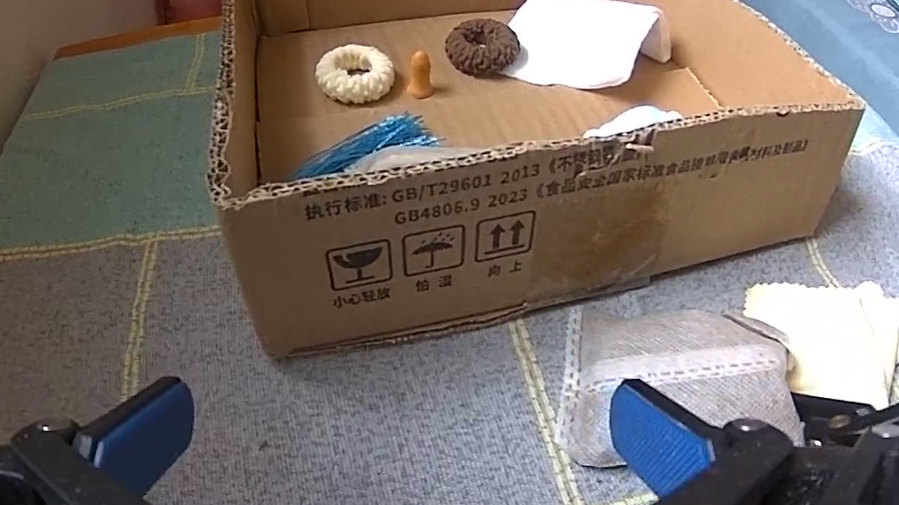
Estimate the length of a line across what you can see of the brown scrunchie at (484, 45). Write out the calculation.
Physical size ≈ 4.1 cm
Opposite edges: (445, 47), (519, 47)
Size in pixels = 519 - 445 = 74 px
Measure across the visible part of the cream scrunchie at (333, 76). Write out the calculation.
Physical size ≈ 4.2 cm
Opposite edges: (314, 74), (395, 74)
Size in pixels = 395 - 314 = 81 px
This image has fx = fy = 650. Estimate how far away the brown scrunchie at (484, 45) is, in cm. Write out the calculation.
Distance = focal length * physical size / size in pixels = 650 * 4.1 / 74 = 36.0 cm
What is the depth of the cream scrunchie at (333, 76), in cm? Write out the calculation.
Distance = focal length * physical size / size in pixels = 650 * 4.2 / 81 = 33.7 cm
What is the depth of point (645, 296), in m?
0.251
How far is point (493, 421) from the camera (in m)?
0.215
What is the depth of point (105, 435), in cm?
9.9
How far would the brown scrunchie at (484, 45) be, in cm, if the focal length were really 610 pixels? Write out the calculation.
Distance = focal length * physical size / size in pixels = 610 * 4.1 / 74 = 33.8 cm
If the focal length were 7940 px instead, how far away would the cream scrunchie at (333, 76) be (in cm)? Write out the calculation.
Distance = focal length * physical size / size in pixels = 7940 * 4.2 / 81 = 411.7 cm
